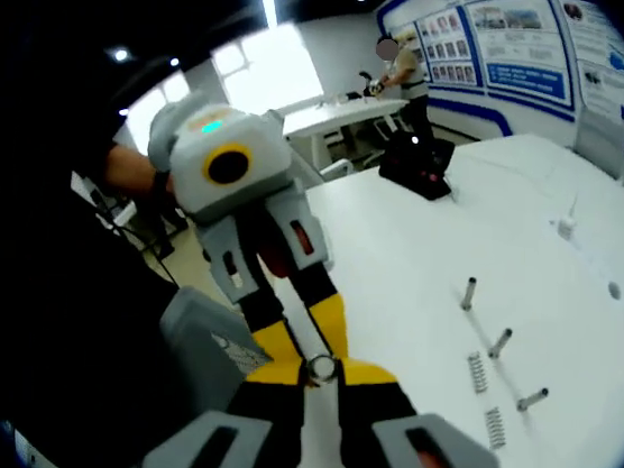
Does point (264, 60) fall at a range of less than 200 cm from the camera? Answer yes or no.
No.
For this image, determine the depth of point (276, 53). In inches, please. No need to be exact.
The depth is 128 in.
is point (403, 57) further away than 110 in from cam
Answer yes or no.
No.
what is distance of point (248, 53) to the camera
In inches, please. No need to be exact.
Around 126 in.
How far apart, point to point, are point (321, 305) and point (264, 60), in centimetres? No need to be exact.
The distance is about 457 cm.
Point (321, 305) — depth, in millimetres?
Its depth is about 130 mm.
